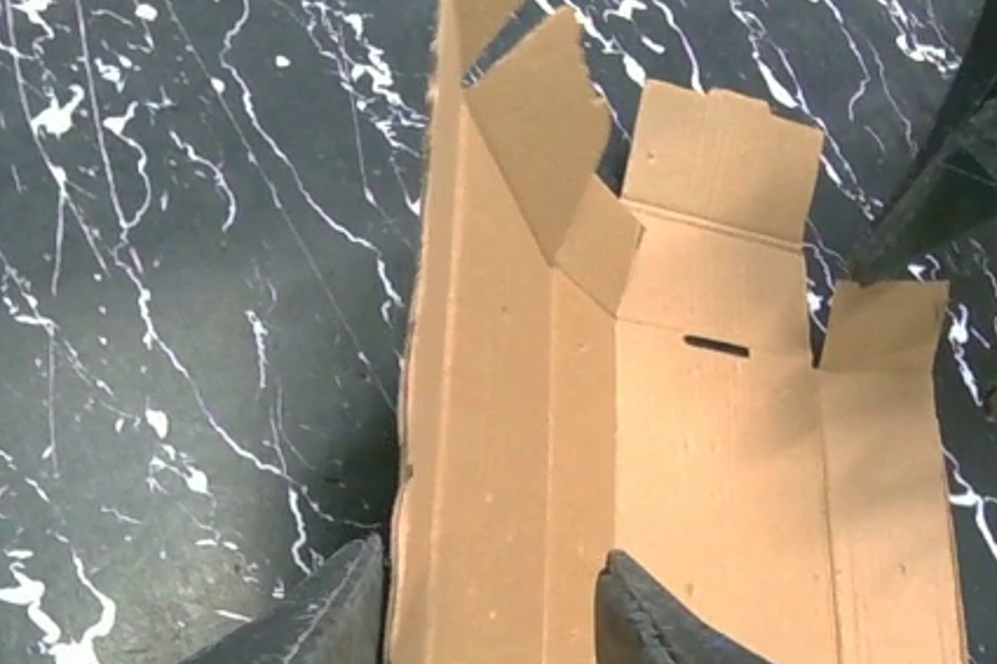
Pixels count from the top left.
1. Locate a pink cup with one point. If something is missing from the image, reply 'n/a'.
n/a
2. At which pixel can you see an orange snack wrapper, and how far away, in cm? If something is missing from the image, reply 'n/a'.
n/a
